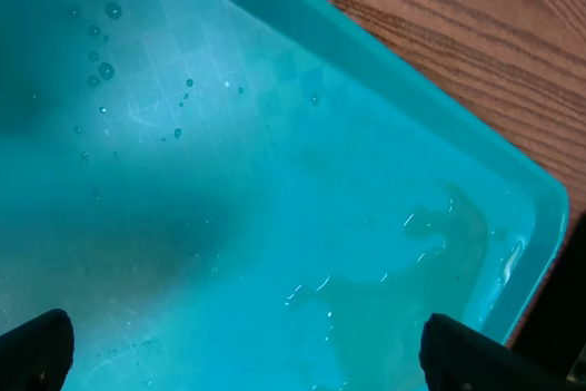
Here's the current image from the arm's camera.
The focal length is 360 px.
**Question:** Would you say the puddle at (x=413, y=280) is less than 41 centimetres from the gripper's fingertips?
**Answer:** Yep

